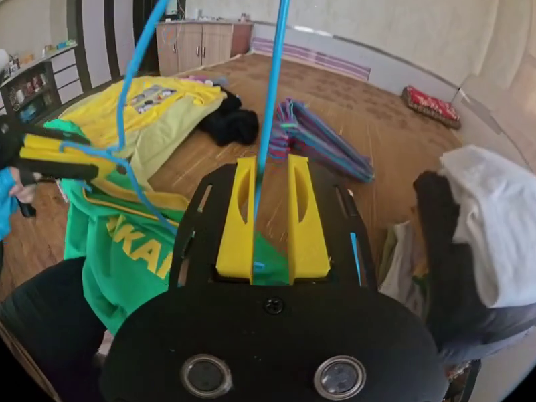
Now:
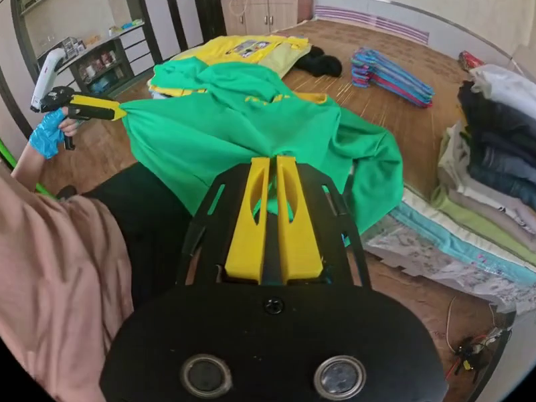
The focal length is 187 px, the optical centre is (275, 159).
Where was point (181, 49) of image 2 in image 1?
[111, 77]
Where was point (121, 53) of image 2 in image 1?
[50, 78]
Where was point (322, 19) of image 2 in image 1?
[258, 53]
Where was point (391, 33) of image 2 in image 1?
[331, 69]
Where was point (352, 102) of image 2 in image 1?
hidden
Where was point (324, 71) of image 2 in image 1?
[232, 137]
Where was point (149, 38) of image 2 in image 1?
[80, 62]
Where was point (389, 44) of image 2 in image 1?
[326, 84]
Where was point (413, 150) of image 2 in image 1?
hidden
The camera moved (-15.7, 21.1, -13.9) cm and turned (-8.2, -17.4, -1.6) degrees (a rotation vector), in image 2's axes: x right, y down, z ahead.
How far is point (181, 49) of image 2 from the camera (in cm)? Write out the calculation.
In image 1: (111, 77)
Lens distortion: too large to triangulate
Estimated depth ≈ 270.7 cm
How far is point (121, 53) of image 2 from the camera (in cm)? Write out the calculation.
In image 1: (50, 78)
Lens distortion: too large to triangulate
Estimated depth ≈ 191.9 cm
